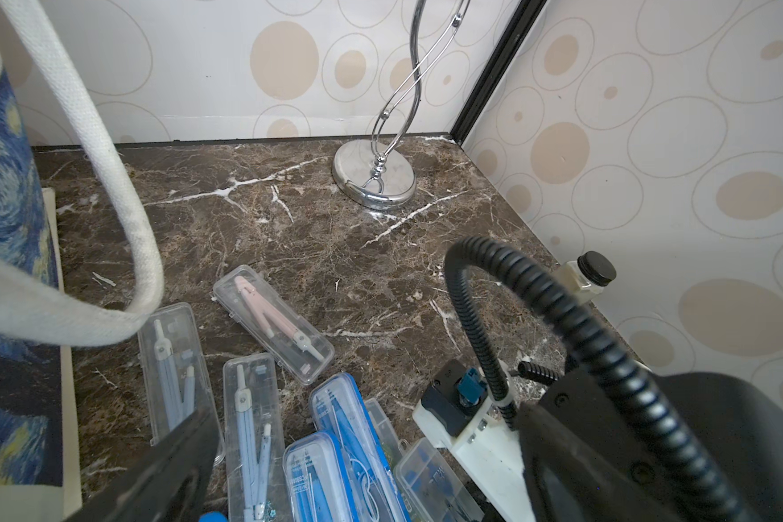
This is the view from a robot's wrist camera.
Operator: Is the strip of image to the left of the labelled case seen at <178, 387> wider than the strip to its right?
Robot: No.
Operator: If the image were rotated 180 degrees, which side would the labelled case seen at <178, 387> be on, right or left?
Robot: Right.
